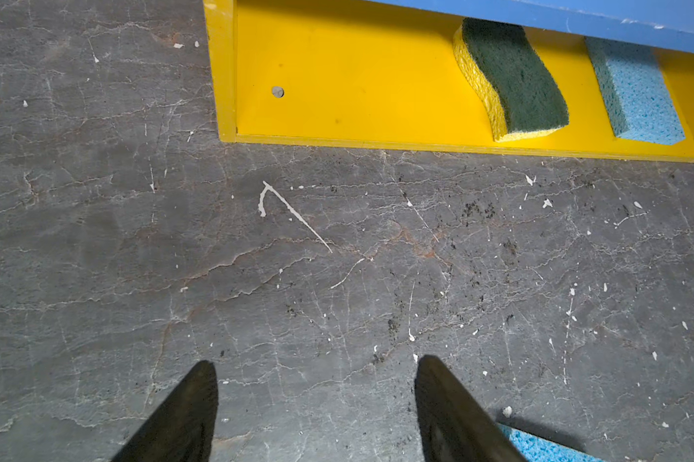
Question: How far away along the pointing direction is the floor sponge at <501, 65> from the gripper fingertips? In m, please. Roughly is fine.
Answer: 0.24 m

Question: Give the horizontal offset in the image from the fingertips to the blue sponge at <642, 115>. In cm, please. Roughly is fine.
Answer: 32 cm right

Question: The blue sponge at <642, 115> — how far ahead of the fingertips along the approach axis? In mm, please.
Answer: 262 mm

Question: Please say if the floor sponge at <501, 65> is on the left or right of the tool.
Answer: right

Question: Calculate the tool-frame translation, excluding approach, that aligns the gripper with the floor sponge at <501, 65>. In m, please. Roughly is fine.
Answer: 0.16 m right; 0.05 m up

